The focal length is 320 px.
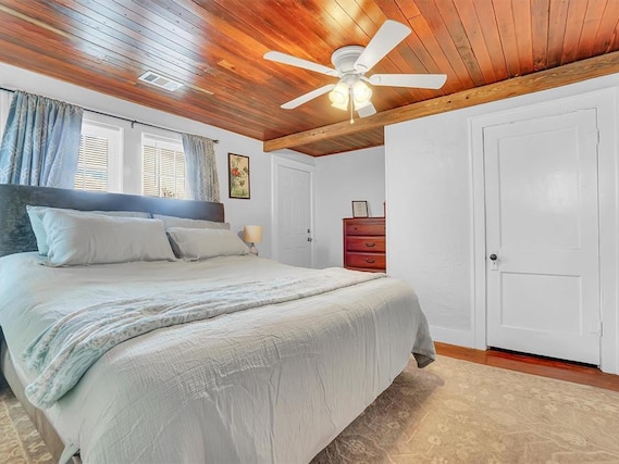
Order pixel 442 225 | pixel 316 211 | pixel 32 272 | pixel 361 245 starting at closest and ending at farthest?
pixel 32 272, pixel 442 225, pixel 361 245, pixel 316 211

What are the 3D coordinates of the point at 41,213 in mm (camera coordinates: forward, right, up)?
(2243, -1894, 131)

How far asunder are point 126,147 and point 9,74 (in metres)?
0.94

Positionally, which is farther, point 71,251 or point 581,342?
point 581,342

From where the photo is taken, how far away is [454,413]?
186 cm

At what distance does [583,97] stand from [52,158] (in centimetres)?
430

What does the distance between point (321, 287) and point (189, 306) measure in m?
0.73

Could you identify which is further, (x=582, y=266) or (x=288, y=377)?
(x=582, y=266)

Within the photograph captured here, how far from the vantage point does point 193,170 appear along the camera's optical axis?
3625mm

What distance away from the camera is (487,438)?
1637 mm

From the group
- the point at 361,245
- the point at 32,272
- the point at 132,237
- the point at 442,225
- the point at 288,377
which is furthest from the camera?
the point at 361,245

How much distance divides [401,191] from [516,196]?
1040 mm

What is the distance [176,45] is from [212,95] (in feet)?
2.72

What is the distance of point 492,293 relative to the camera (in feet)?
9.74

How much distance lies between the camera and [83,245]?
6.85 ft

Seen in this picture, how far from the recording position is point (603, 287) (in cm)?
250

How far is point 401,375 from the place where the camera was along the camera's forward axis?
2348 mm

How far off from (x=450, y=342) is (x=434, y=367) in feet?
2.34

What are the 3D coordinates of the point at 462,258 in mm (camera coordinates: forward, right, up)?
(3101, 1482, -252)

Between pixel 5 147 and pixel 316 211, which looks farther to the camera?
pixel 316 211

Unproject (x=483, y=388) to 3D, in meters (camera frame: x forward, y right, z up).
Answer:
(2.18, 1.18, -1.07)

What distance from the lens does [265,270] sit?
2.43 m

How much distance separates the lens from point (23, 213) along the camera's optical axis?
2.33 meters
